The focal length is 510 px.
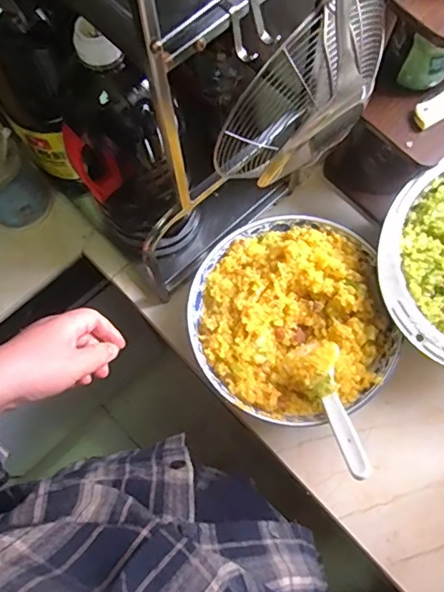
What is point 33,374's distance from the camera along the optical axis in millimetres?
406

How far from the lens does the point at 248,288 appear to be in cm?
54.4

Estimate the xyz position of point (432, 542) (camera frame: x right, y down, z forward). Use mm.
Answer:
(224, 261, 520)

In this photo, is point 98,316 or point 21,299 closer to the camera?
point 98,316

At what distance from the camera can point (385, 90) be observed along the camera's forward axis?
528 millimetres

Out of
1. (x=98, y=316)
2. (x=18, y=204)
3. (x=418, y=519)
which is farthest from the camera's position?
(x=18, y=204)

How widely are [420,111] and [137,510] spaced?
17.97 inches

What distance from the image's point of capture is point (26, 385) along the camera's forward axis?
402 mm

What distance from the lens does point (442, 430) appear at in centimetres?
55.5

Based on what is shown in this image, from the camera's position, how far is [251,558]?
0.349 meters

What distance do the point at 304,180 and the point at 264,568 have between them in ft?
1.531

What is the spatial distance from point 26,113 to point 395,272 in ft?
1.332

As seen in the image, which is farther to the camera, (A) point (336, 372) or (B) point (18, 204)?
(B) point (18, 204)

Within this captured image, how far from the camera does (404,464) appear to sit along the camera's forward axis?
1.801ft

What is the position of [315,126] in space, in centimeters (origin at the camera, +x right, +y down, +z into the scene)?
(6.3, -11.3, 33.5)

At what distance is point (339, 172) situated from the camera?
663 mm

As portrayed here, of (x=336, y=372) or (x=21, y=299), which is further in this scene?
(x=21, y=299)

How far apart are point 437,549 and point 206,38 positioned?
20.76 inches

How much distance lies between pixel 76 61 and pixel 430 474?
533 millimetres

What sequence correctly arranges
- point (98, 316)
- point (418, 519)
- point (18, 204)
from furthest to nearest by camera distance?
point (18, 204)
point (418, 519)
point (98, 316)

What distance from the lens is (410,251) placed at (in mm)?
535

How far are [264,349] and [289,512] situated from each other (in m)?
0.995

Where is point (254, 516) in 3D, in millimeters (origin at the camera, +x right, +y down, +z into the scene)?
(25, 166, 377)
